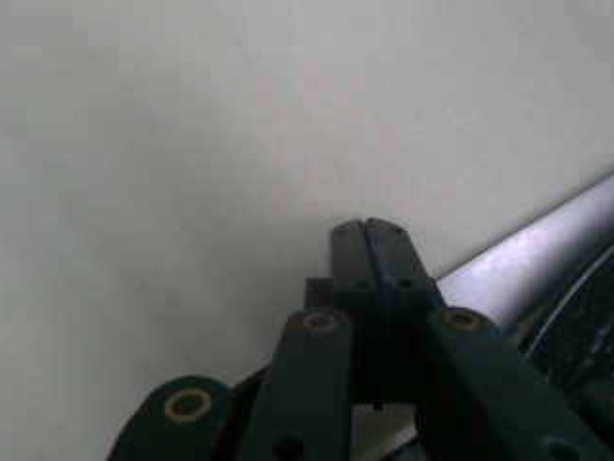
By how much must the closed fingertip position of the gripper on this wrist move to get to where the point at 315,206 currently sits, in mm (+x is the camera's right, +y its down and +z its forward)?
(-11, -13, 6)

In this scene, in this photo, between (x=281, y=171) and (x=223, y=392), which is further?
(x=281, y=171)

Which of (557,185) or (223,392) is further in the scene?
(557,185)

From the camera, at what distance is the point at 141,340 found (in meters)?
0.12

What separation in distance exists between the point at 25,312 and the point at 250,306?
0.223 ft

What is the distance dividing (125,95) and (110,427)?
0.10 m

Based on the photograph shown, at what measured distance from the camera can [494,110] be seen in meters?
0.11

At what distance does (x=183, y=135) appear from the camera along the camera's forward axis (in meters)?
0.12

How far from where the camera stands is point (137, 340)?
0.12 m

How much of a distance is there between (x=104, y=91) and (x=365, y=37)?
7.8cm

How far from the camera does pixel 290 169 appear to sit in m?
0.12

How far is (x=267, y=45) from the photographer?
120 millimetres

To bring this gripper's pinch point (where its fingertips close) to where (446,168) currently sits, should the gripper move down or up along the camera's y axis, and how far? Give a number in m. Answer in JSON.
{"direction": "up", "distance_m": 0.024}

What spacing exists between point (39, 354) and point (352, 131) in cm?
11.3

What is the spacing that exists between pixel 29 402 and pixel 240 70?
11.6cm

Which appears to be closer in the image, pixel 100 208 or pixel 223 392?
pixel 223 392

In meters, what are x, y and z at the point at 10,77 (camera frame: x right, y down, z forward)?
(-0.090, -0.046, 0.129)

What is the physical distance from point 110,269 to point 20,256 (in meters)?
0.03

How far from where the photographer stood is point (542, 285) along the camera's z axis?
0.359ft

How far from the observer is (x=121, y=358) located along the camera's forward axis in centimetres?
12.3

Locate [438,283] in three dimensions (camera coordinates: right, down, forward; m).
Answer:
(0.036, 0.014, 0.112)

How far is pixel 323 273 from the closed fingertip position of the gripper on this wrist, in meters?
0.01

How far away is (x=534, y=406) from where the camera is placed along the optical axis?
51 mm

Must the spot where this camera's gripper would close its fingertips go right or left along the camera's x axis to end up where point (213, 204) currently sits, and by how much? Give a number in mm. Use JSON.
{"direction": "left", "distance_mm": 40}

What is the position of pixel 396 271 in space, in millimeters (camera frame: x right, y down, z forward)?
(17, 8, 80)
